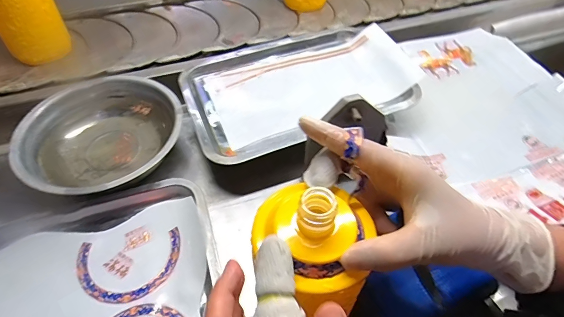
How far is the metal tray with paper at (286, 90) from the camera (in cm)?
51.5
